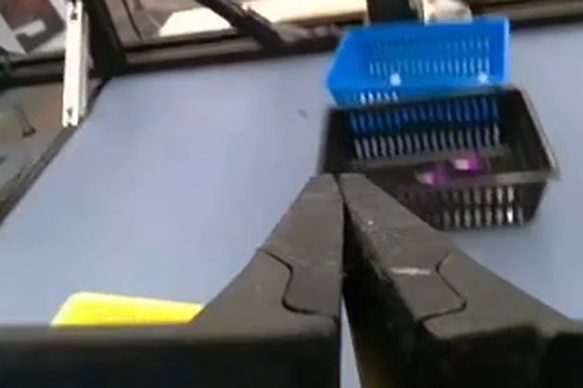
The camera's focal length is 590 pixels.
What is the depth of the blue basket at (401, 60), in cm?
54.4
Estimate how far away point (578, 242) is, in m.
0.38
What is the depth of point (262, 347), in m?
0.04
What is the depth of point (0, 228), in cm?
54.0
